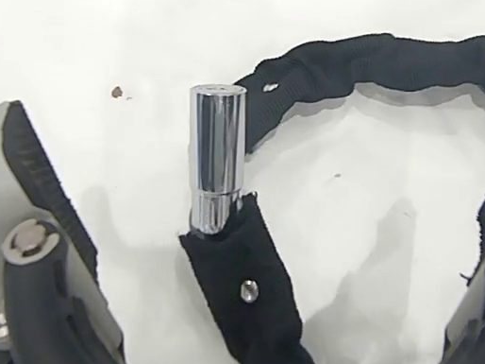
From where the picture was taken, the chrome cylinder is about 14.5cm away.
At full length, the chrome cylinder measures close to 5.1cm.
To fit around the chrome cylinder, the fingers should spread 1.8cm.
